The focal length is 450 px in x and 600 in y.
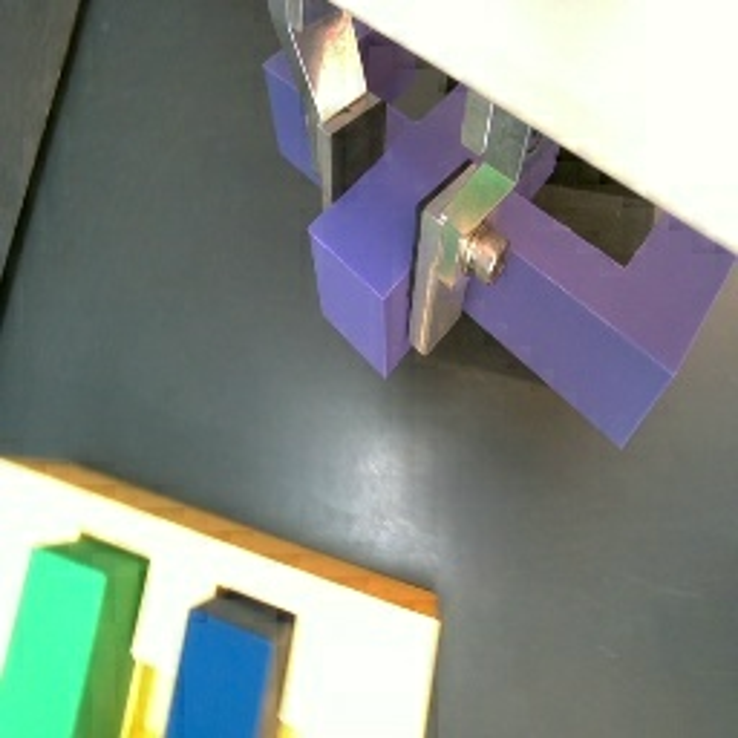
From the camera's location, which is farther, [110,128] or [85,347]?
[110,128]

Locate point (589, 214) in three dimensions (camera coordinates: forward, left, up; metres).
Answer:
(0.213, -0.109, 0.056)

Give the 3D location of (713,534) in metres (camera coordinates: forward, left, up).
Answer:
(0.227, -0.179, -0.062)

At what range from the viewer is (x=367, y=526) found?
0.25m

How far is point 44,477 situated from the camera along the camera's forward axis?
225mm

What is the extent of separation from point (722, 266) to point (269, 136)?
0.821 feet

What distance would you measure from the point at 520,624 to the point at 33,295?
0.34 m

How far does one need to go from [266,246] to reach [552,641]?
0.765 feet

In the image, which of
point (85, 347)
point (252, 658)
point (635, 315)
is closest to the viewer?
point (635, 315)

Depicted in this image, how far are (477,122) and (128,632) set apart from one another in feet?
0.70

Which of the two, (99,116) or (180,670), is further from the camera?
(99,116)

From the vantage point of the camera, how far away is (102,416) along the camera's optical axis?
0.28 meters

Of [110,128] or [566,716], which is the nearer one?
[566,716]

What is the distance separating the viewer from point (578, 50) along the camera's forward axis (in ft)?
0.20

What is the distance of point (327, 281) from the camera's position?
152mm

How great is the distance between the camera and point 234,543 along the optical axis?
21.4 cm

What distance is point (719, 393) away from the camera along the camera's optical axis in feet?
0.77

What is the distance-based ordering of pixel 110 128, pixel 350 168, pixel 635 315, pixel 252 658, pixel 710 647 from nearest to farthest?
pixel 635 315, pixel 350 168, pixel 252 658, pixel 710 647, pixel 110 128

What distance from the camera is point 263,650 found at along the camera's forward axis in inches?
6.76

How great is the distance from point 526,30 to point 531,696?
9.37 inches

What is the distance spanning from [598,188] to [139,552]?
0.848 feet

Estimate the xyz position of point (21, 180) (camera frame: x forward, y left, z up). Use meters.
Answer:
(0.303, 0.229, 0.098)

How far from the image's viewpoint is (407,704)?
0.614 feet
